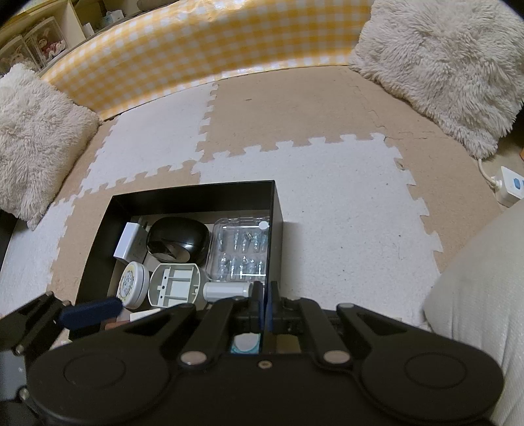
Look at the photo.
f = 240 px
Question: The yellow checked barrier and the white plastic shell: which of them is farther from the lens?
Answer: the yellow checked barrier

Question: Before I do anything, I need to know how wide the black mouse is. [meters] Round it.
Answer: 0.05 meters

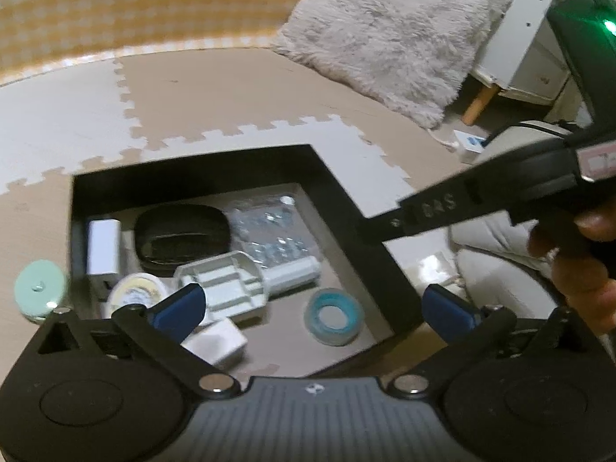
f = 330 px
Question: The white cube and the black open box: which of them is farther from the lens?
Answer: the black open box

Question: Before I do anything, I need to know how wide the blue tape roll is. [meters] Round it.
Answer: 0.05 meters

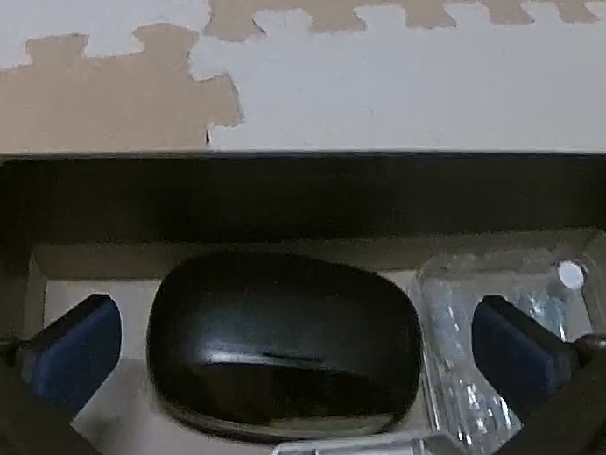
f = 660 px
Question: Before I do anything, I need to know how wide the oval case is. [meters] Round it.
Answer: 0.05 meters

